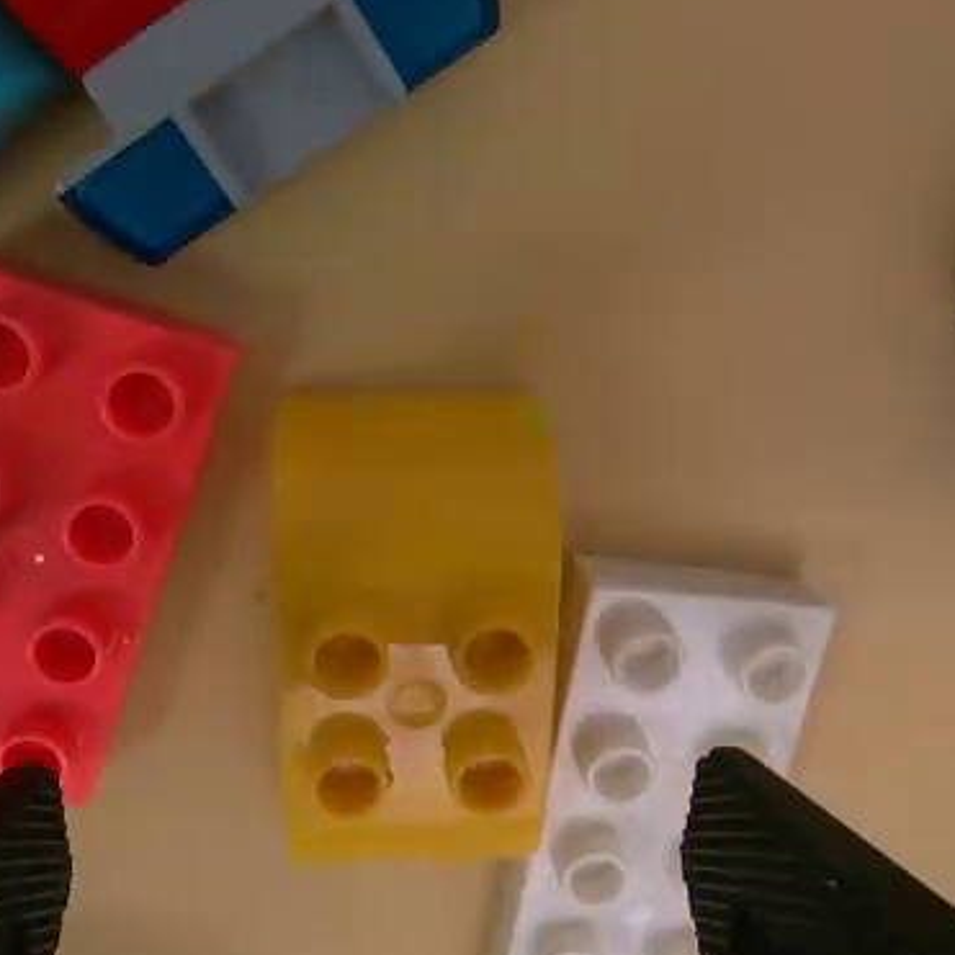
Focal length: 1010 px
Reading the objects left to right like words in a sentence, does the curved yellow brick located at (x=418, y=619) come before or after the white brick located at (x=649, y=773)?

Before

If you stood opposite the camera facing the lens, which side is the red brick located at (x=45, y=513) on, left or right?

Right

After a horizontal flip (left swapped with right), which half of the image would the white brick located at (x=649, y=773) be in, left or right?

Left

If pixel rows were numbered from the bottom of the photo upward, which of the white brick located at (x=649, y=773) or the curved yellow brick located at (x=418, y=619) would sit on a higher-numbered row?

The curved yellow brick

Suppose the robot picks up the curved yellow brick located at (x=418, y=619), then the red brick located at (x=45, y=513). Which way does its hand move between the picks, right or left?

Left

